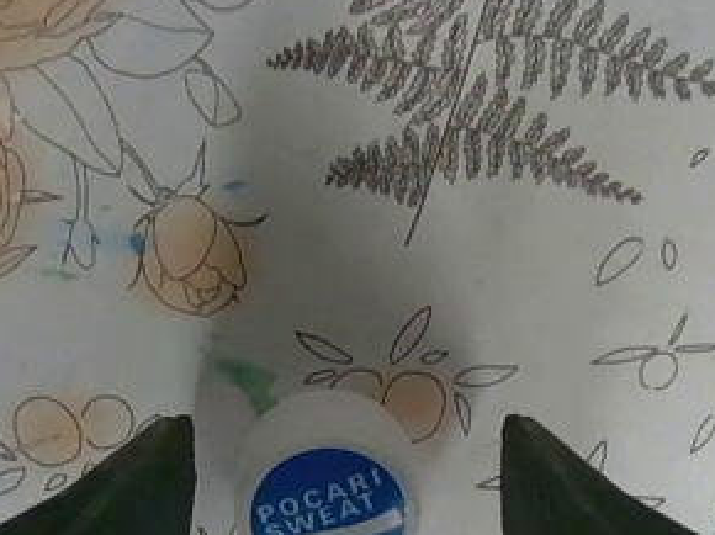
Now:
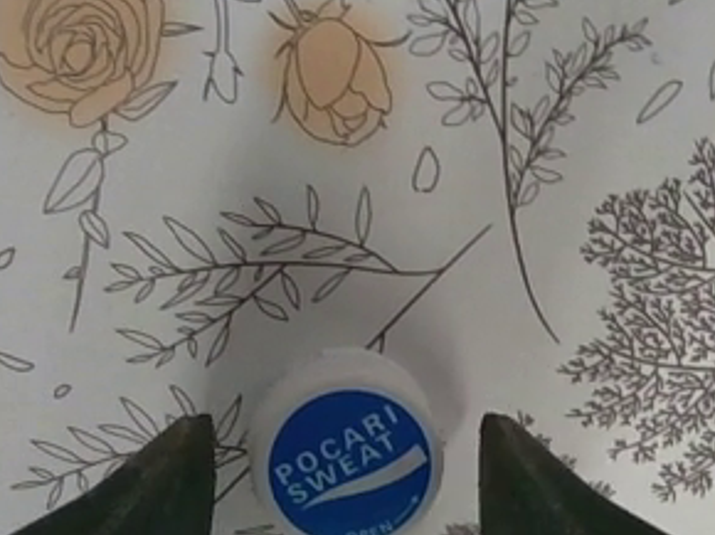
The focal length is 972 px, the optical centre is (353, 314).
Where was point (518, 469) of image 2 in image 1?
on the gripper
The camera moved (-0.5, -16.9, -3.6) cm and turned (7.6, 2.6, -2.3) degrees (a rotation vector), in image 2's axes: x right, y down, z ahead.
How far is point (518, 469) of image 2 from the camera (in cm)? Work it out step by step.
Match in image 1: it moves with the camera, so can't triangulate
Depth ~ 11.7 cm
